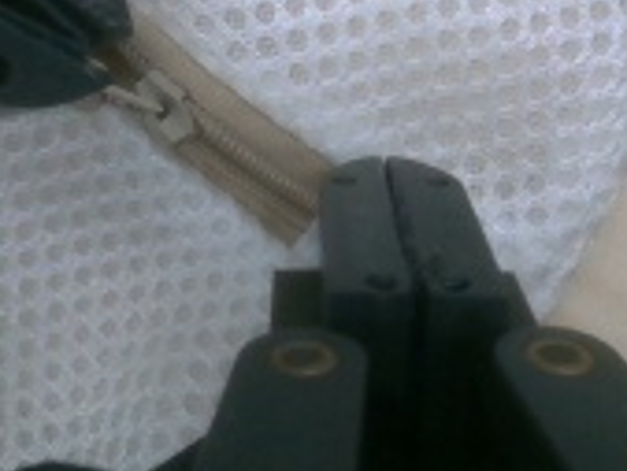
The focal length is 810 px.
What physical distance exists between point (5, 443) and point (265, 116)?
58 mm

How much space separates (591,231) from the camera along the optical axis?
107 mm

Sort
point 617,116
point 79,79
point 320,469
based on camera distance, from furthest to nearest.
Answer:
point 617,116 → point 79,79 → point 320,469

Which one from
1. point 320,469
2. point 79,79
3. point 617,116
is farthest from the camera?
point 617,116

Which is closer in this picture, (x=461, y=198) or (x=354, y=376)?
(x=354, y=376)

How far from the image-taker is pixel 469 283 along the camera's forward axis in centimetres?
6.7

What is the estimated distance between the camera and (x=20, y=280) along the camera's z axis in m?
0.114

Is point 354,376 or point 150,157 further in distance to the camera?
point 150,157

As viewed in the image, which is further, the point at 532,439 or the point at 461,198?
the point at 461,198

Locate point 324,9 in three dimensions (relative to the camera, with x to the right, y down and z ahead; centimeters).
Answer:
(0.2, -3.1, 10.8)

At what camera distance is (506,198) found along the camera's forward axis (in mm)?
106

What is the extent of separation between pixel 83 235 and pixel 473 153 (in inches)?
2.15

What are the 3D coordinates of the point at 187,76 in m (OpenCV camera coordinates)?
(-0.018, -0.022, 0.112)

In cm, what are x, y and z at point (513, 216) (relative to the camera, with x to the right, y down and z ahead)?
(2.6, -0.3, 10.6)

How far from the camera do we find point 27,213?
0.113 metres

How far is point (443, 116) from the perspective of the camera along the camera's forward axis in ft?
0.352

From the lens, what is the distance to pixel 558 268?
106mm

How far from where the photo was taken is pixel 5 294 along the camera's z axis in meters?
0.114

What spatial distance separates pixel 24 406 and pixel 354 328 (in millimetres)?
66

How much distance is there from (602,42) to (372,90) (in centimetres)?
3.1

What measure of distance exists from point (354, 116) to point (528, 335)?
52 millimetres

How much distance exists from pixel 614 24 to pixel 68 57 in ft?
0.230

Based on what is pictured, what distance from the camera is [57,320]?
113 mm
